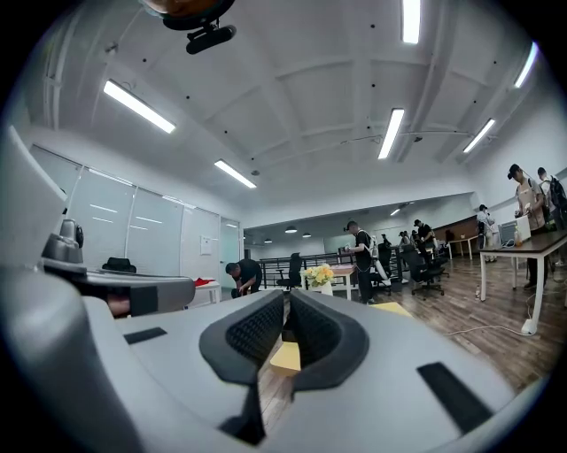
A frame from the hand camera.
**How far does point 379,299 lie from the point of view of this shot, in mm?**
2188mm

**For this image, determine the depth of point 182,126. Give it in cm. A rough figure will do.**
187cm

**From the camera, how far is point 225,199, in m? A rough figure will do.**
3.99m

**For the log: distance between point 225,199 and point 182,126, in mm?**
2400mm

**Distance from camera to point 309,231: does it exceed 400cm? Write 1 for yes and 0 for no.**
1

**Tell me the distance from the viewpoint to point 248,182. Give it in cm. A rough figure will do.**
299cm

